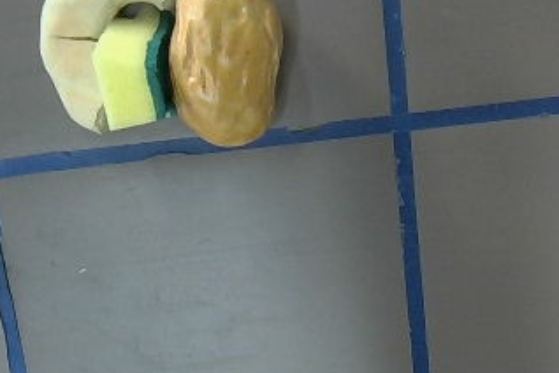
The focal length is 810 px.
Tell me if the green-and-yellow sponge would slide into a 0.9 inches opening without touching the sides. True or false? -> false
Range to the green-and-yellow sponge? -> ~15.5 inches
